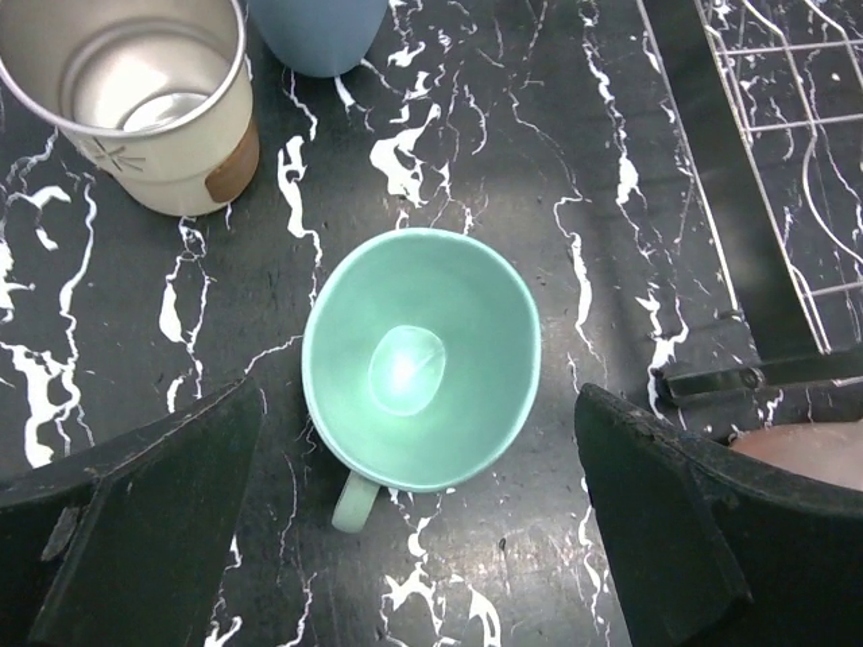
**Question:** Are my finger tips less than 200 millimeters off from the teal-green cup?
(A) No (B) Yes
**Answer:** B

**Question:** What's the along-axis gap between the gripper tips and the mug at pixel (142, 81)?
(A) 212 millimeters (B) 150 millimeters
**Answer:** B

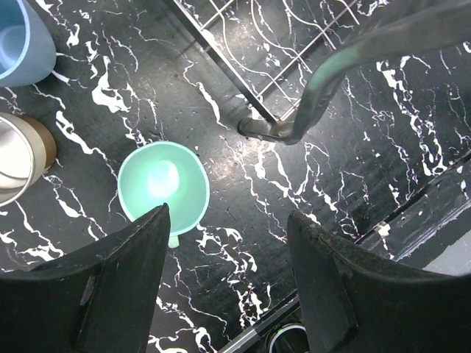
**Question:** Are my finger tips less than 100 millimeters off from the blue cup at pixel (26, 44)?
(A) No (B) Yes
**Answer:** A

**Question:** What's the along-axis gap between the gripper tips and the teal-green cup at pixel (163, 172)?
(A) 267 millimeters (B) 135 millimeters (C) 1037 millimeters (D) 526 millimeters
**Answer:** B

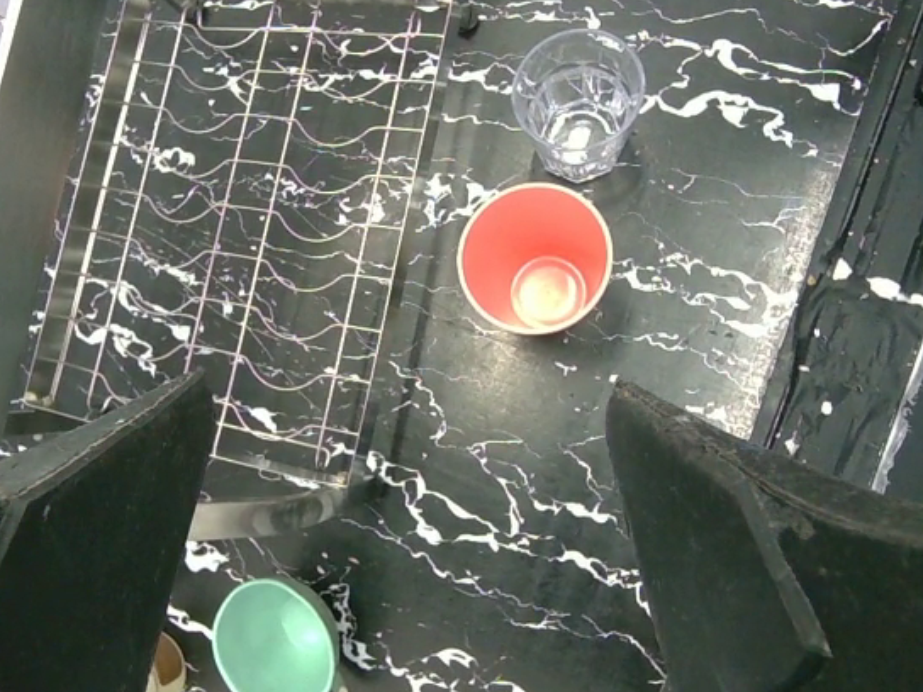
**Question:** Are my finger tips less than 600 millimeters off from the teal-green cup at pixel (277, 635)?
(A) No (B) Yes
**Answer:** B

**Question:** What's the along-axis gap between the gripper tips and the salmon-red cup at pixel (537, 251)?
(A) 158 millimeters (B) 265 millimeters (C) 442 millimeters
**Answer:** B

